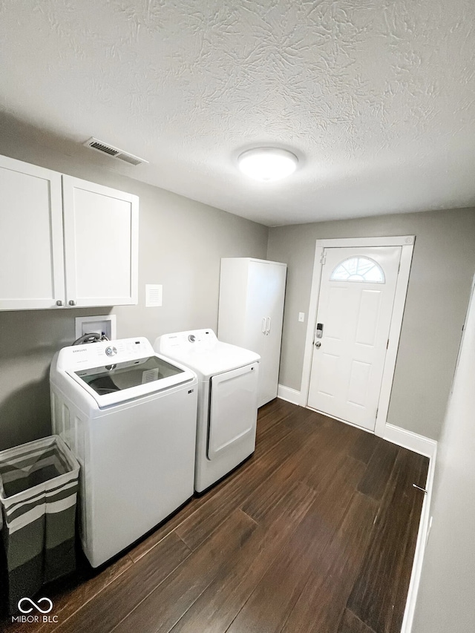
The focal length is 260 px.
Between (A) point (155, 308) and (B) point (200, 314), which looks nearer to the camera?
(A) point (155, 308)

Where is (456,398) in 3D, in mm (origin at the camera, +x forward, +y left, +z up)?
(1552, -1324, -499)

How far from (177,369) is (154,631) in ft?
4.11

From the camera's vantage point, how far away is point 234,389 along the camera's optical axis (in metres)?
2.03

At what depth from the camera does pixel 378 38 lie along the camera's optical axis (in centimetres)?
77

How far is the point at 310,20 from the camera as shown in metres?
0.74

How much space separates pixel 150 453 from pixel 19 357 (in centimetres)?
105

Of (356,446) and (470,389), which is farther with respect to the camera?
(356,446)

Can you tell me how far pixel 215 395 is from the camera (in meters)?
1.88

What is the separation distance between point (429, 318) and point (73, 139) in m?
3.17

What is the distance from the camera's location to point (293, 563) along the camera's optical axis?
1.51 meters

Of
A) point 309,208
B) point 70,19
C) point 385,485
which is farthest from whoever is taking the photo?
point 309,208

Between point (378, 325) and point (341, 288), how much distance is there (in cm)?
58

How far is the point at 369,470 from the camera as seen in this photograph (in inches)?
91.1

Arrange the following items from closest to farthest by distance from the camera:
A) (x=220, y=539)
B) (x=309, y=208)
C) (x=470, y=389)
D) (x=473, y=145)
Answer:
(x=470, y=389) < (x=473, y=145) < (x=220, y=539) < (x=309, y=208)

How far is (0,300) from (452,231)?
134 inches

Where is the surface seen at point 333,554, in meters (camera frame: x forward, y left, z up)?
(1.57, -0.59, -1.46)

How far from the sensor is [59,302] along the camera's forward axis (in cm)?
149

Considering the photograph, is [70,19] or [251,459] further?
[251,459]

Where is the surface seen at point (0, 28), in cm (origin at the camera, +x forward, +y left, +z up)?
(82, 76, 92)

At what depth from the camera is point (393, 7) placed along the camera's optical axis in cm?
68

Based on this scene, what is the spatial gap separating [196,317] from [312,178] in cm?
169

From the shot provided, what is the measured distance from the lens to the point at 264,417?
3078mm
